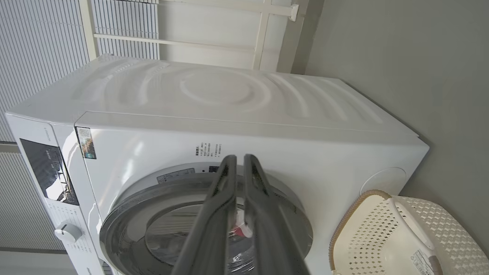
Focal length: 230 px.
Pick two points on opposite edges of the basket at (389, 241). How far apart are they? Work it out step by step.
True span: about 29.3 cm
Edge pixels: (331, 241), (475, 241)
Span in the image = 475 - 331 = 144 px
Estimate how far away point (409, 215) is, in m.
0.40
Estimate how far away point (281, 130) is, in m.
0.46
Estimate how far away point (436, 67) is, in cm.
49.5
